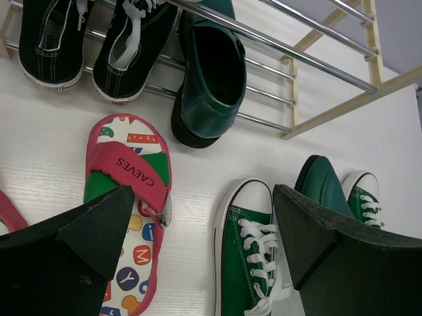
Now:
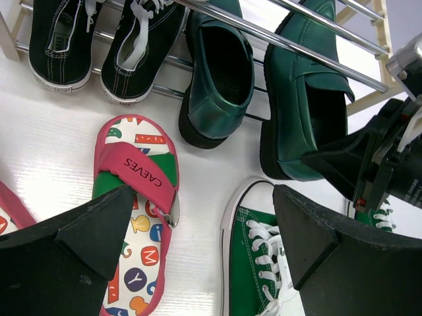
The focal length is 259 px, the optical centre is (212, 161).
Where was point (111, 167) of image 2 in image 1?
[102, 166]
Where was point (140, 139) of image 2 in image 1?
[133, 138]
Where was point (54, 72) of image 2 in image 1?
[45, 71]
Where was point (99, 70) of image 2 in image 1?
[91, 68]
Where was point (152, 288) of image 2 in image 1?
[144, 286]
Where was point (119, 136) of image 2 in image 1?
[111, 135]
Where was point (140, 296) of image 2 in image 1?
[132, 295]
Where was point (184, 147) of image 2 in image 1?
[176, 147]
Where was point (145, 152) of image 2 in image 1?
[137, 151]
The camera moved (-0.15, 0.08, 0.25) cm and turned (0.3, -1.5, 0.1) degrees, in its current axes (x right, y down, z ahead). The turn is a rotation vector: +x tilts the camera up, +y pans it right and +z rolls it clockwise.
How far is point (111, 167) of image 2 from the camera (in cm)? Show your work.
Same point in image 1: (102, 166)
Lens distortion: small
Without the rotation = (102, 166) rotated by (-0.3, 1.5, -0.1) degrees = (110, 167)
Shift in x = 110 - 111 = -1 px, too small to triangulate
Depth by eye ≈ 27.0 cm
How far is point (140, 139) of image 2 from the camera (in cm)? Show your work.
Same point in image 1: (133, 138)
Lens distortion: small
Without the rotation = (133, 138) rotated by (-0.3, 1.5, -0.1) degrees = (140, 140)
Shift in y = 140 - 139 = 1 px, too small to triangulate
Depth by eye ≈ 34.1 cm
